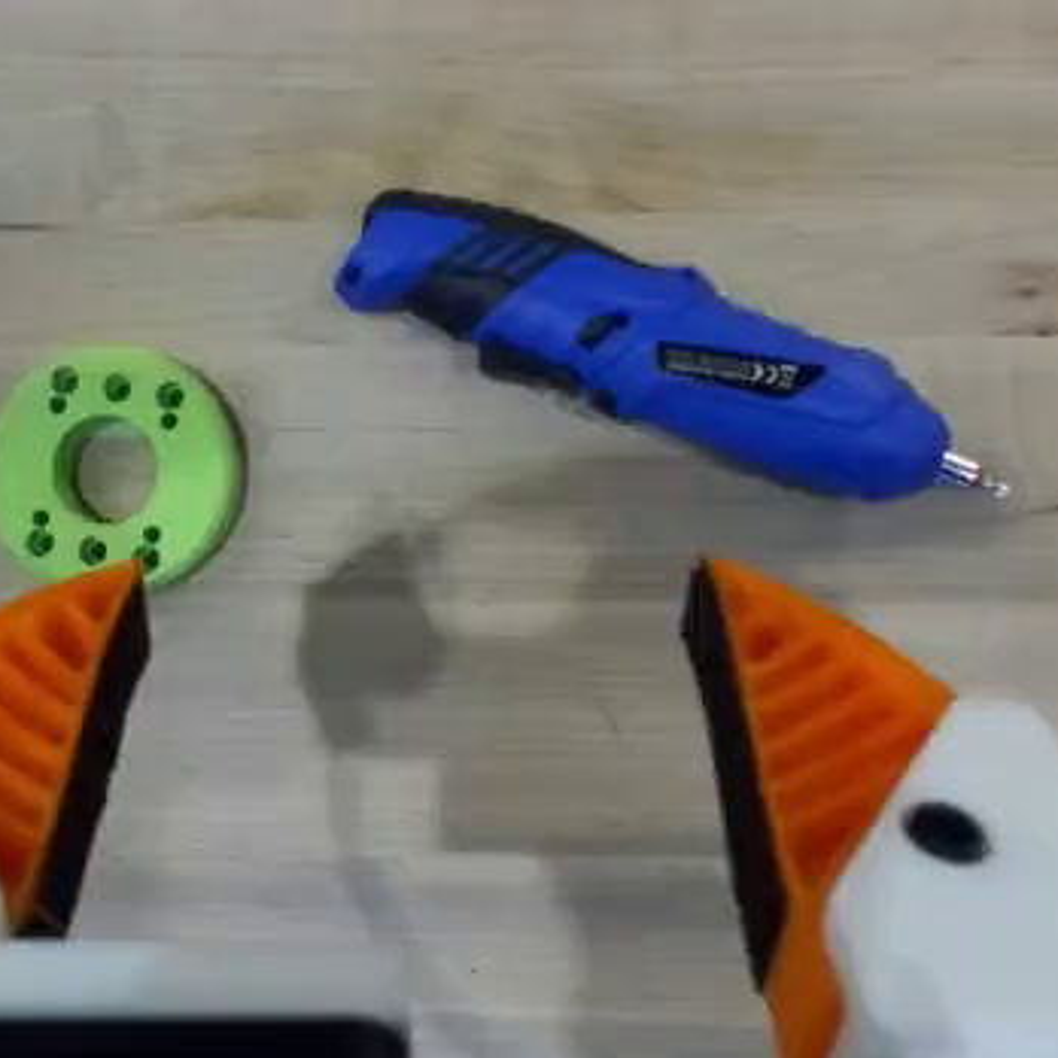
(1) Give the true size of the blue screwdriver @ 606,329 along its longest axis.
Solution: Approximately 22.6cm
